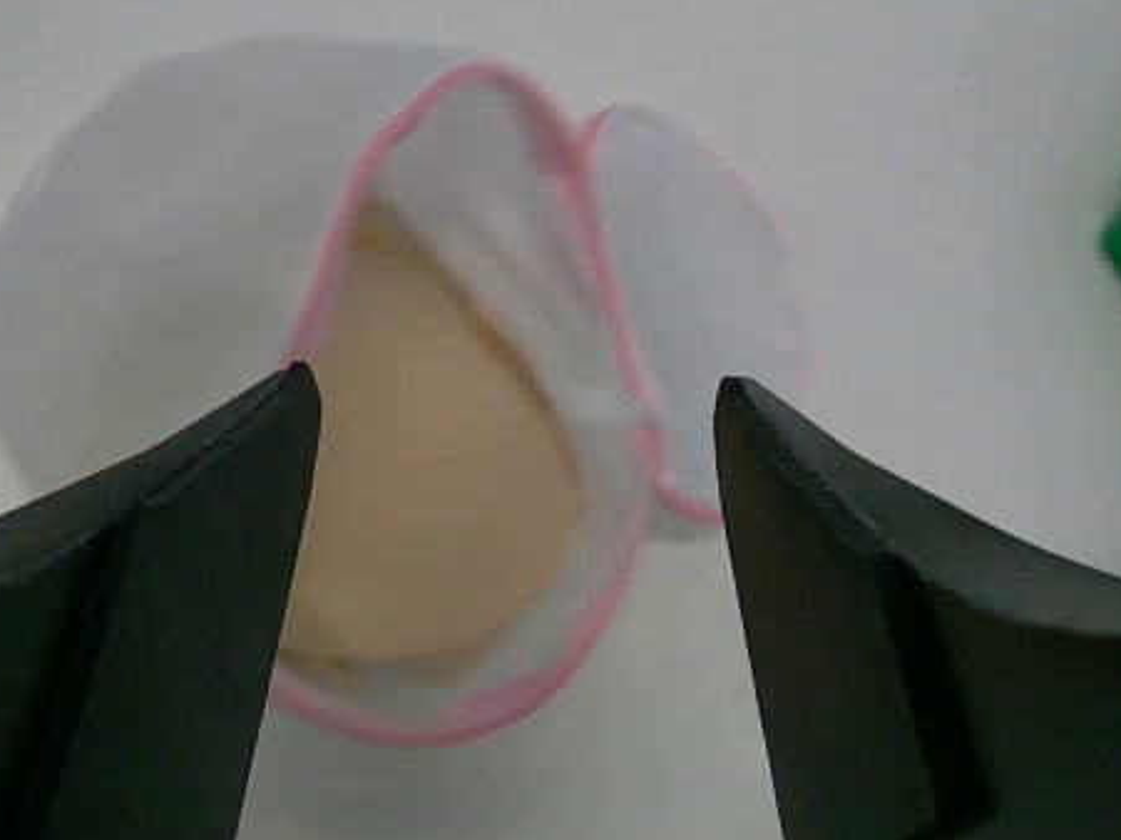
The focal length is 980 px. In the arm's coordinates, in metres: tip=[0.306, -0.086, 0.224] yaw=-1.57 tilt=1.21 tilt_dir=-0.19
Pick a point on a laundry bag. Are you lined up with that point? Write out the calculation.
Laundry bag: pixel (520, 294)
Going straight down, the gripper lands at: (263, 481)
Offset right in the image ≈ 0.058 m
Offset up in the image ≈ 0.054 m
Image right, in the arm's axes = (cos(yaw), sin(yaw)) = (cos(-1.57), sin(-1.57)) = (0.001, -1.000)
Image up, in the arm's axes = (-sin(yaw), cos(yaw)) = (1.000, 0.001)
Move = offset right * image right + offset up * image up = 0.058 * (0.001, -1.000) + 0.054 * (1.000, 0.001) = (0.054, -0.058) m
Goal = tip + move = (0.306, -0.086) + (0.054, -0.058) = (0.360, -0.144) m
Length of the move = sqrt(0.054^2 + (-0.058)^2) = 0.079 m
Lined up (within 0.02 m)? 0.079 >= 0.02, so no
